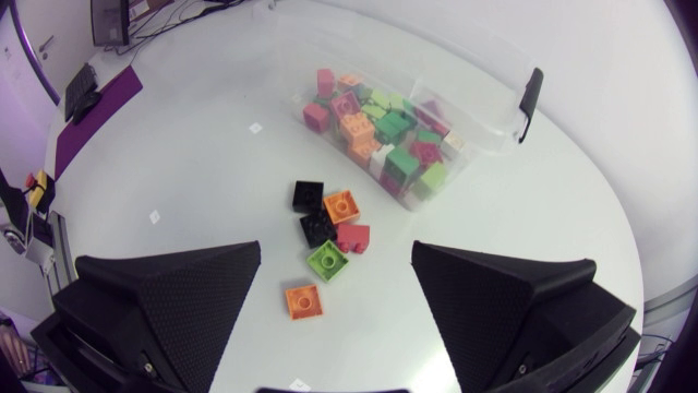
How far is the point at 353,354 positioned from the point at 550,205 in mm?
366

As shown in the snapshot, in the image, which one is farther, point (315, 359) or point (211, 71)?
point (211, 71)

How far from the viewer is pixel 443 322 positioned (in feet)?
0.24

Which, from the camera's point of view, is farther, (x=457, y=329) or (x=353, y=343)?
(x=353, y=343)

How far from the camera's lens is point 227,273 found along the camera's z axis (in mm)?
72

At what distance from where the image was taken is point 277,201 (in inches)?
11.55

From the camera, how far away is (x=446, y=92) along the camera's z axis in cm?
30.0

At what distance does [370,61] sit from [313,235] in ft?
0.58

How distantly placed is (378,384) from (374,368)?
0.82 inches

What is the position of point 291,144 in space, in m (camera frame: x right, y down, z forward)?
(-0.065, -0.054, 0.335)

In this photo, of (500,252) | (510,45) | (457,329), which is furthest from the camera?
(500,252)

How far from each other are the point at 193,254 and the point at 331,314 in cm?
20.5

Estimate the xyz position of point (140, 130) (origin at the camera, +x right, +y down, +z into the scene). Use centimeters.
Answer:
(-38.3, -10.3, 35.6)

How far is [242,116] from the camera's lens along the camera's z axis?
0.36 metres

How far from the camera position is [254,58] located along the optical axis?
0.45 m

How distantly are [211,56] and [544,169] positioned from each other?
73.2cm

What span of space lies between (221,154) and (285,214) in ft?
0.45

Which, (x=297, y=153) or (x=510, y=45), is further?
(x=297, y=153)

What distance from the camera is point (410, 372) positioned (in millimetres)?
197

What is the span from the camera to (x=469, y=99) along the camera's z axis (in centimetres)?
28.1

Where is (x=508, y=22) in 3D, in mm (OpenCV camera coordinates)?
(355, -338, 344)

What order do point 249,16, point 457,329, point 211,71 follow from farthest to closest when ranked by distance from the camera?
point 249,16 → point 211,71 → point 457,329

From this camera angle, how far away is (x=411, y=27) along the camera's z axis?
0.28 metres
